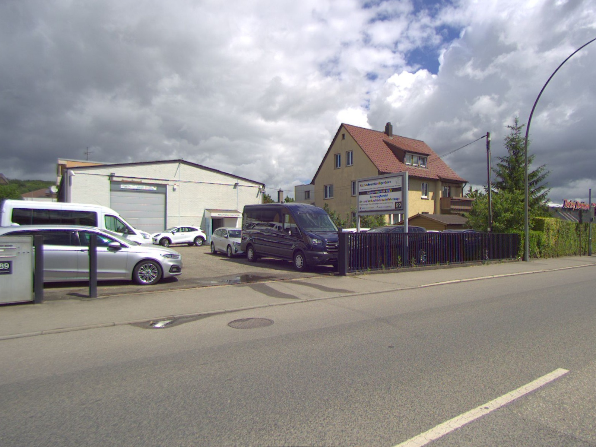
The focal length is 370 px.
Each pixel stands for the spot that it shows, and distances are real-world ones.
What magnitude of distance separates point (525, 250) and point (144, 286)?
18642 mm

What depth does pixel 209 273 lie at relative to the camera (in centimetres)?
1145

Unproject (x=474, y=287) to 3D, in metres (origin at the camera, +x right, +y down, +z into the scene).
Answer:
(4.64, 1.62, 9.60)

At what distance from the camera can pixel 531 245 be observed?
64.0 ft

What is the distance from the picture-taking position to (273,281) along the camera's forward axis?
999cm

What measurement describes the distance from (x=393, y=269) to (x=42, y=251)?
10383 millimetres

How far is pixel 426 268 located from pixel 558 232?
13154 mm

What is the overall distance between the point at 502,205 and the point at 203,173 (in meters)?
22.1

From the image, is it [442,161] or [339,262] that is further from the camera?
[442,161]

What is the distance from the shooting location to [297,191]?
7864 cm

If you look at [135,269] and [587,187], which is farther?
[587,187]

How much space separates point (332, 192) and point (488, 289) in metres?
27.1

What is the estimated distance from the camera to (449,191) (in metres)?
37.4

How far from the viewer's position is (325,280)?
34.8 feet

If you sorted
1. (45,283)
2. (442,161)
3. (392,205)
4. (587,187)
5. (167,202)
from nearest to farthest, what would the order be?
(45,283) → (392,205) → (587,187) → (167,202) → (442,161)

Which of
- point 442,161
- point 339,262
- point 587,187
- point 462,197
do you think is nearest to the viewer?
point 339,262

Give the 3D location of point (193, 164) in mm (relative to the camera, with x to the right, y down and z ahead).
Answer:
(-8527, -4666, 30218)

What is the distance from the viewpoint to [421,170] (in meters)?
34.9

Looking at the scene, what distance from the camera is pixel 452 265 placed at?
14.8m

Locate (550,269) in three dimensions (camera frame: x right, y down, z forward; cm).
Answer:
(1009, 175, 1453)

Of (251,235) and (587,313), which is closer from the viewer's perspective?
(587,313)

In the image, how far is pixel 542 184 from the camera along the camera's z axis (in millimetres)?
25818

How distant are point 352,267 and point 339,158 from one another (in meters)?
24.3
